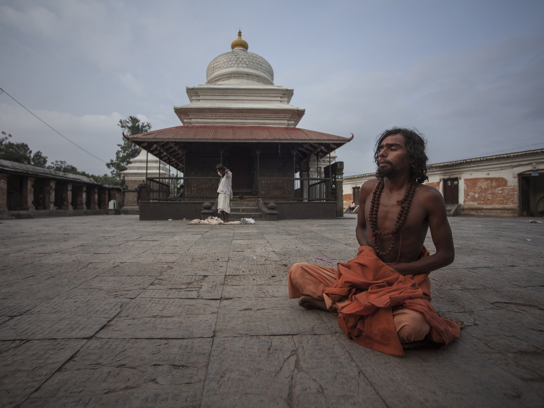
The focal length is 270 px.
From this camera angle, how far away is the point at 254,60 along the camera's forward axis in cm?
1718

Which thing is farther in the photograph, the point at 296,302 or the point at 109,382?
the point at 296,302

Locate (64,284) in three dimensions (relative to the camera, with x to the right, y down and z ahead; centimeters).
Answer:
(-178, 69, 225)

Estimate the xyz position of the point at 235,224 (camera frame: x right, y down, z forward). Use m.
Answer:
(-1.14, 0.60, 8.21)

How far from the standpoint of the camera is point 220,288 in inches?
87.6

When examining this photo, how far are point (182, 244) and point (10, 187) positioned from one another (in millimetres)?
13942

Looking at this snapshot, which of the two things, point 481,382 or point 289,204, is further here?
point 289,204

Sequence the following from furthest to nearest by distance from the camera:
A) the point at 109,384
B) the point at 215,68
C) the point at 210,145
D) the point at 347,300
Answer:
the point at 215,68, the point at 210,145, the point at 347,300, the point at 109,384

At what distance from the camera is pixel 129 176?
2207 centimetres

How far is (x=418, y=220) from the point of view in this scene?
1791mm

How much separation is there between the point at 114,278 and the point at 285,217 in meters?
8.45

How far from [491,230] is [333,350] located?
25.3 ft

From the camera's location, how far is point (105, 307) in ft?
5.86

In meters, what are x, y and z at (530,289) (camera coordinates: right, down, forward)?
(2.07, 0.69, 2.30)

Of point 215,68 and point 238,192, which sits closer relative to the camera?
point 238,192

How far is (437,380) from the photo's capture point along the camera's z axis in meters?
1.15

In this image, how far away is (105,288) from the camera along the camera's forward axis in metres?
2.18

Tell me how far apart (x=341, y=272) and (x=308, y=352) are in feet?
1.74

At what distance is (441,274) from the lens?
8.98 feet

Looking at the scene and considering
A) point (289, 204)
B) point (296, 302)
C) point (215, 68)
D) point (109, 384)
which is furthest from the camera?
point (215, 68)

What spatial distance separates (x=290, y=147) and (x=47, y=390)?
12.5 metres

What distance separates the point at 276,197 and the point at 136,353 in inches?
441

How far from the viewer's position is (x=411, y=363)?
4.16 ft
